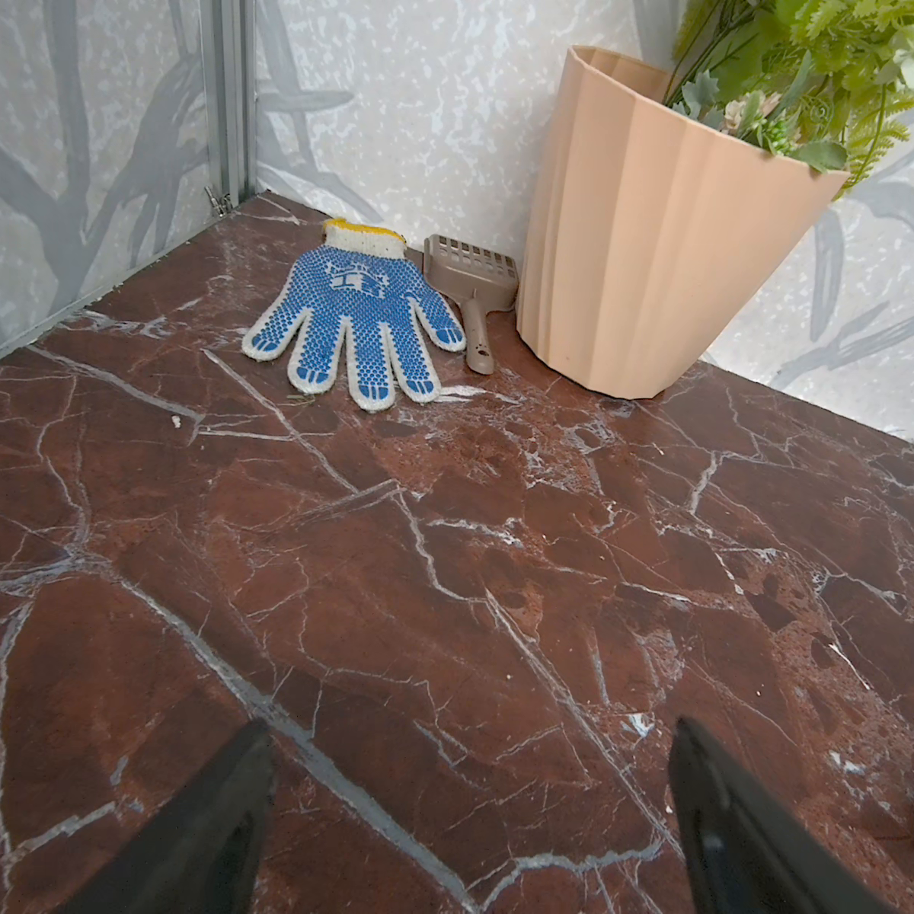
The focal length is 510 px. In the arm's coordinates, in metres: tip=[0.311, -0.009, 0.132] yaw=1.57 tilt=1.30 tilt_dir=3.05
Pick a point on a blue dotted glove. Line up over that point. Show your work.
Blue dotted glove: at (358, 287)
Where the gripper would land: (363, 888)
Gap right in the image ≈ -0.054 m
Gap up in the image ≈ 0.350 m
Image right, in the arm's axes = (cos(yaw), sin(yaw)) = (cos(1.57), sin(1.57)) = (0.001, 1.000)
Image up, in the arm's axes = (-sin(yaw), cos(yaw)) = (-1.000, 0.001)
Move = gap right * image right + gap up * image up = -0.054 * (0.001, 1.000) + 0.350 * (-1.000, 0.001) = (-0.350, -0.054) m
Goal = tip + move = (0.311, -0.009) + (-0.350, -0.054) = (-0.039, -0.063) m
Distance to move = sqrt((-0.350)^2 + (-0.054)^2) = 0.354 m
Already lined up (within 0.02 m)? 0.354 >= 0.02, so no
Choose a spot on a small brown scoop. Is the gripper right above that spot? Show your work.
Small brown scoop: at (474, 274)
Where the gripper would land: (363, 888)
Gap right in the image ≈ 0.038 m
Gap up in the image ≈ 0.392 m
Image right, in the arm's axes = (cos(yaw), sin(yaw)) = (cos(1.57), sin(1.57)) = (0.001, 1.000)
Image up, in the arm's axes = (-sin(yaw), cos(yaw)) = (-1.000, 0.001)
Move = gap right * image right + gap up * image up = 0.038 * (0.001, 1.000) + 0.392 * (-1.000, 0.001) = (-0.392, 0.038) m
Goal = tip + move = (0.311, -0.009) + (-0.392, 0.038) = (-0.081, 0.029) m
Distance to move = sqrt((-0.392)^2 + 0.038^2) = 0.394 m
Lined up (within 0.02 m)? 0.394 >= 0.02, so no
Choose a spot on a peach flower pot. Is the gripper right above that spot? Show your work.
Peach flower pot: at (667, 220)
Where the gripper would land: (363, 888)
Gap right in the image ≈ 0.121 m
Gap up in the image ≈ 0.276 m
Image right, in the arm's axes = (cos(yaw), sin(yaw)) = (cos(1.57), sin(1.57)) = (0.001, 1.000)
Image up, in the arm's axes = (-sin(yaw), cos(yaw)) = (-1.000, 0.001)
Move = gap right * image right + gap up * image up = 0.121 * (0.001, 1.000) + 0.276 * (-1.000, 0.001) = (-0.276, 0.121) m
Goal = tip + move = (0.311, -0.009) + (-0.276, 0.121) = (0.035, 0.112) m
Distance to move = sqrt((-0.276)^2 + 0.121^2) = 0.301 m
Lined up (within 0.02 m)? 0.301 >= 0.02, so no
